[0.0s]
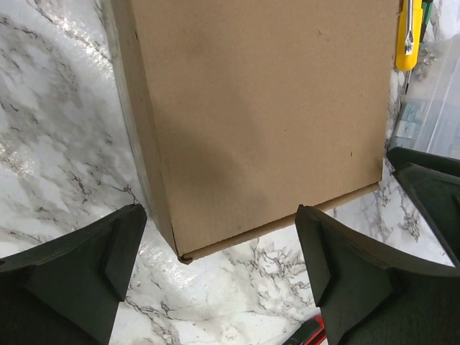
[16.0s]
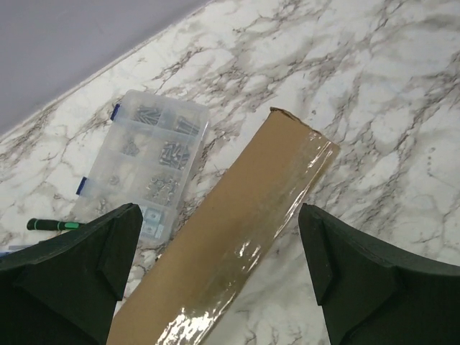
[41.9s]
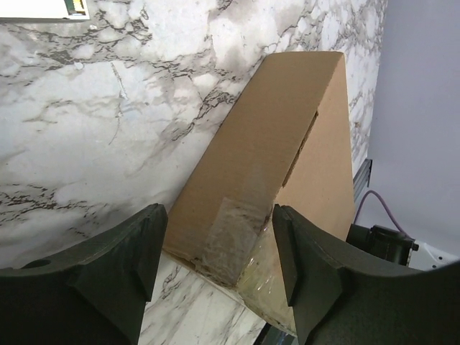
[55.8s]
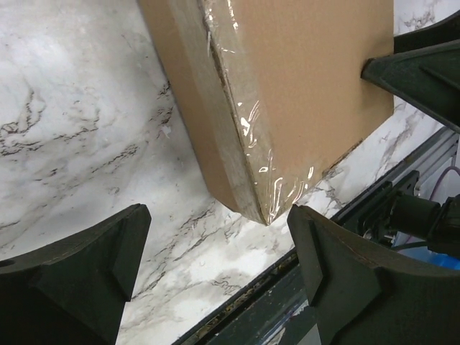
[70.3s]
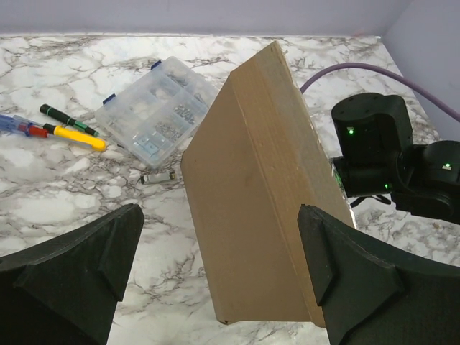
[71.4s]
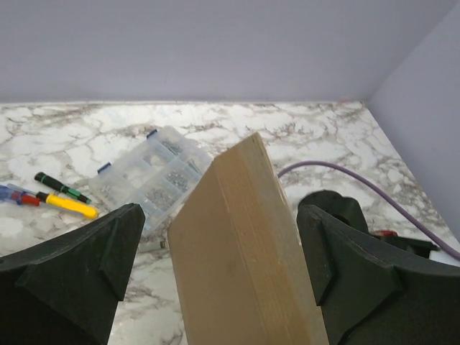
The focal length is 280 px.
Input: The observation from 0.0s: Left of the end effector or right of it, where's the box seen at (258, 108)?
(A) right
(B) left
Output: (A) right
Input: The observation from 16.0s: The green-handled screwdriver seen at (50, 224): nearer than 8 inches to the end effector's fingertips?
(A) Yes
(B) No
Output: (B) No
